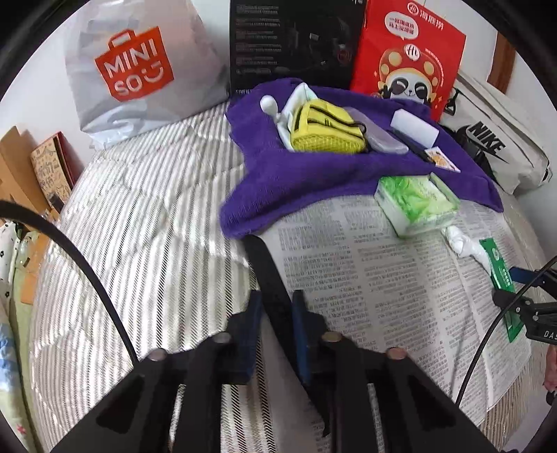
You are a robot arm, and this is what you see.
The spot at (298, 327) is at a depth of 3.5 in.
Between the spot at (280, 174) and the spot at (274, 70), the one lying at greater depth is the spot at (274, 70).
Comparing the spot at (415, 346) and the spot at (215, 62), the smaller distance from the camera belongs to the spot at (415, 346).
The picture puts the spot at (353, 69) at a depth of 10.2 in.
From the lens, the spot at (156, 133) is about 9.5 in away.
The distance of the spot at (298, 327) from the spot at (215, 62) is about 13.8 in.
